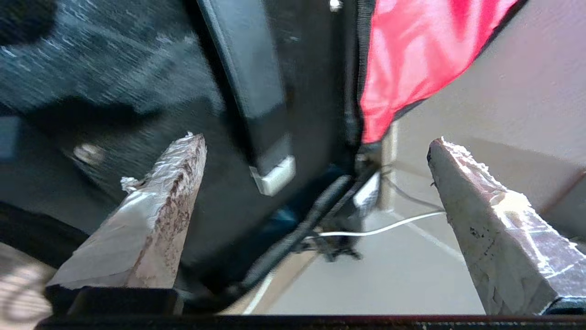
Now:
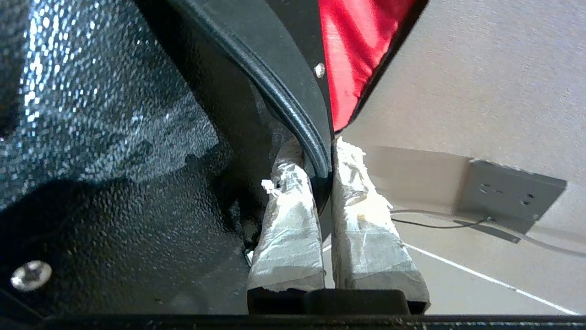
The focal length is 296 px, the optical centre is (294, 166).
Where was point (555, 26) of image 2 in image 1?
out of view
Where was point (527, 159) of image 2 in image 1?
out of view
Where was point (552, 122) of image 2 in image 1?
out of view
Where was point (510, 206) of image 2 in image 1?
out of view
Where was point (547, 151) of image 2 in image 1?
out of view
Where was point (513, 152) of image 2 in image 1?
out of view
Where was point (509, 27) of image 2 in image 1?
out of view
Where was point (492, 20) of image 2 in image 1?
out of view
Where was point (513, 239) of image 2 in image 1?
out of view
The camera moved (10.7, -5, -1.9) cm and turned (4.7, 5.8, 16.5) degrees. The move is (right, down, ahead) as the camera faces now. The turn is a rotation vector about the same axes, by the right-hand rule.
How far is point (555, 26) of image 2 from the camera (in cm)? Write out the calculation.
In image 1: out of view, so can't triangulate
Depth by eye: about 20.9 cm
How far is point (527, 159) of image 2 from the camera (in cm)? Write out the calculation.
In image 1: out of view, so can't triangulate
Depth by eye: about 31.5 cm
